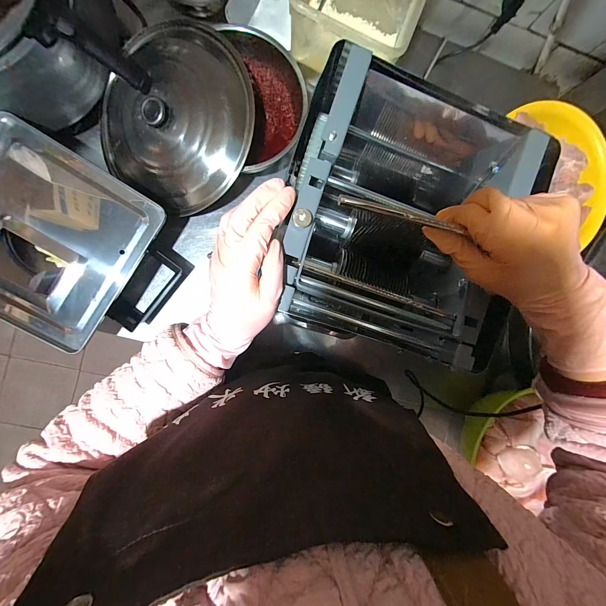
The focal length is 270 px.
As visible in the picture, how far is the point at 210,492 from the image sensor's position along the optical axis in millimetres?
155

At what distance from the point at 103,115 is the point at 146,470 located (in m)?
0.64

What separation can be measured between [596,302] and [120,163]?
715 mm

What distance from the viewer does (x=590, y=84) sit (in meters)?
0.63

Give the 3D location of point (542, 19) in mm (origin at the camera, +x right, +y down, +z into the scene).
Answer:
(483, -570, 552)

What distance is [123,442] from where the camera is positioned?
26.3cm

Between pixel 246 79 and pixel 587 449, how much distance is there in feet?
2.13

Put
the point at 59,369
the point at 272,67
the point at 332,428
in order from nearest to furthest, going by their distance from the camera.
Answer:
1. the point at 332,428
2. the point at 272,67
3. the point at 59,369

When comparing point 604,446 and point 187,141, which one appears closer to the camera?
point 604,446

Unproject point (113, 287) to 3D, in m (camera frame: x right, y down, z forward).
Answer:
(-0.319, -0.026, 0.460)

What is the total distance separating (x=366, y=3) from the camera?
507 mm

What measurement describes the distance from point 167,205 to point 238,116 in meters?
0.22

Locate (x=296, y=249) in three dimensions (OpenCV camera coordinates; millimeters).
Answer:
(-7, -56, 288)

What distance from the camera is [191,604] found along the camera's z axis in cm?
11.5

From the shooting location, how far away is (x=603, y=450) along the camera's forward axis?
24.2 centimetres

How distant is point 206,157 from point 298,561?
0.54m

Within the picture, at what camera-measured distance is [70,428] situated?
259mm

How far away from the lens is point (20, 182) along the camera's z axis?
1217 mm

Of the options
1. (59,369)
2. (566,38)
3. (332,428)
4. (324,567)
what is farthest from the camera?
(59,369)

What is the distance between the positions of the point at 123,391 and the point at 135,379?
1.8cm

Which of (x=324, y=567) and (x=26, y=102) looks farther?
(x=26, y=102)

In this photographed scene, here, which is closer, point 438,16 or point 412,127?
point 412,127

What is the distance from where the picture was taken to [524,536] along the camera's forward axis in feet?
0.49
